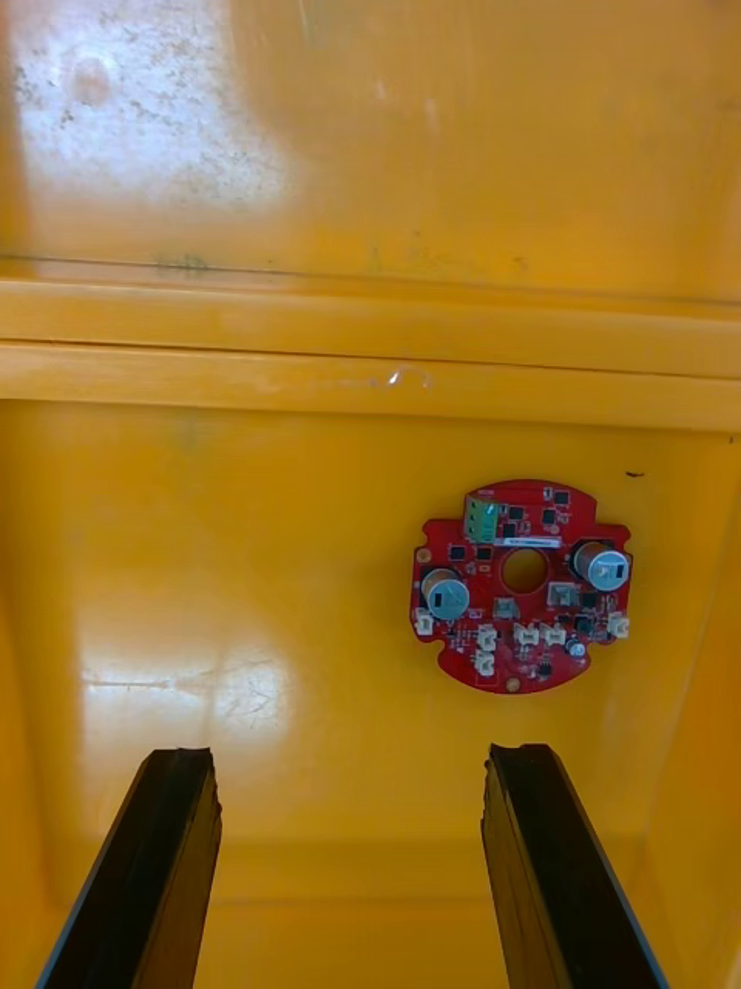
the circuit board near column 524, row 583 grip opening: 90 millimeters
